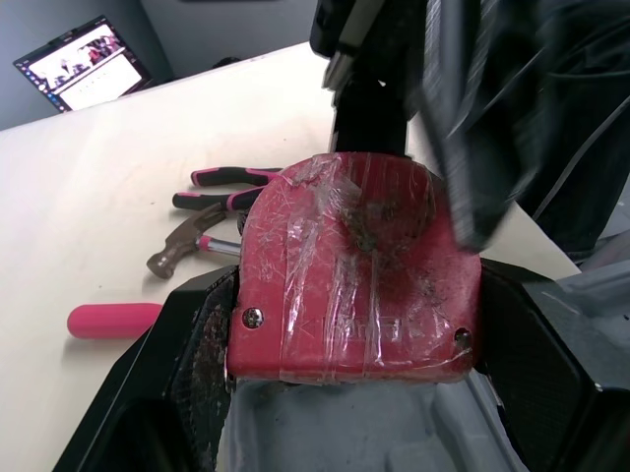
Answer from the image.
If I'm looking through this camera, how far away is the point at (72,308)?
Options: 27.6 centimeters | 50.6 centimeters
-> 27.6 centimeters
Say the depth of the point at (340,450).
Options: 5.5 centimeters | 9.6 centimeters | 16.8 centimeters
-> 16.8 centimeters
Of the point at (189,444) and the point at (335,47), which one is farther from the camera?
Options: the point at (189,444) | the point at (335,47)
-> the point at (335,47)
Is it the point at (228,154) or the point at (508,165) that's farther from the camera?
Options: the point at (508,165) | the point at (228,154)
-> the point at (228,154)
